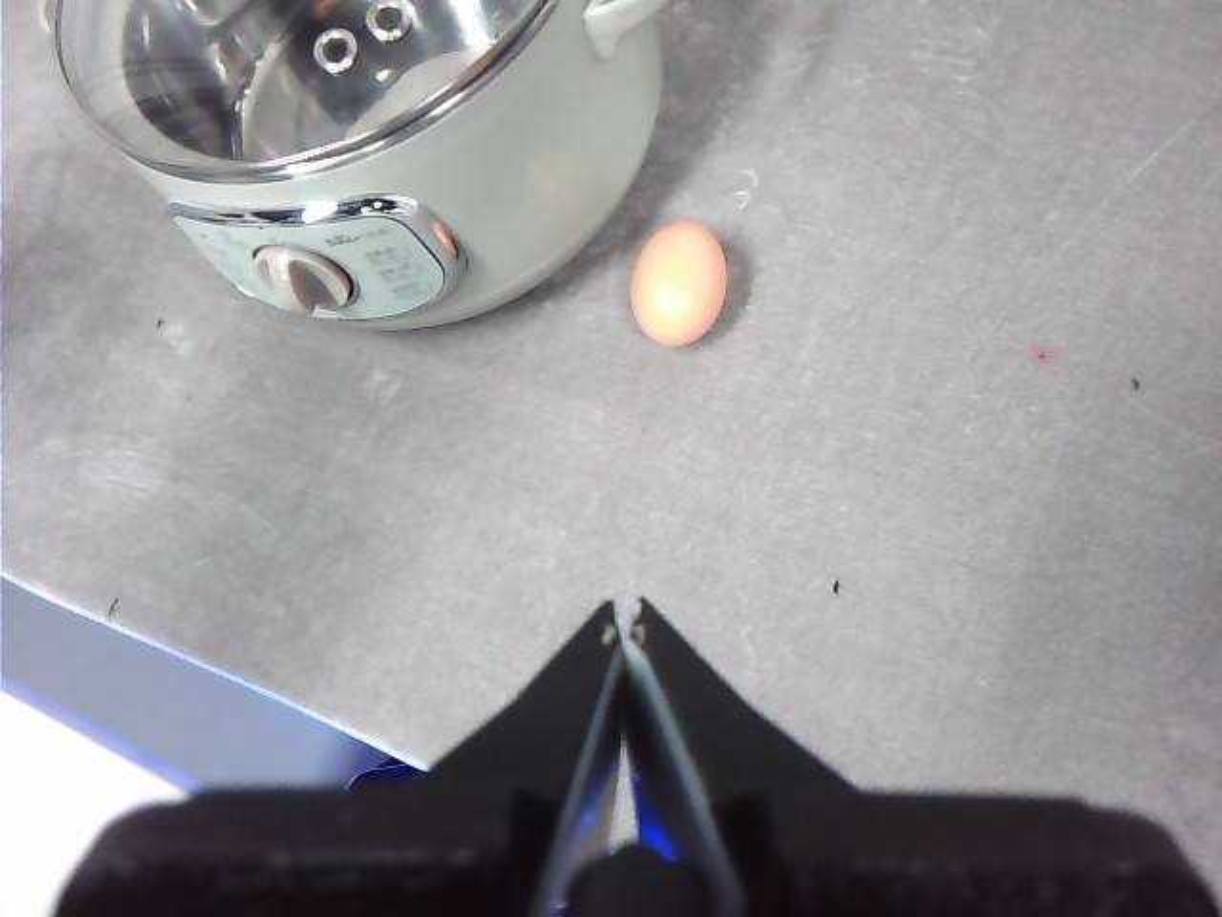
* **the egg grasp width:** 0.042 metres.
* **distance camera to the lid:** 0.437 metres.
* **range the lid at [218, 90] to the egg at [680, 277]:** 0.260 metres.
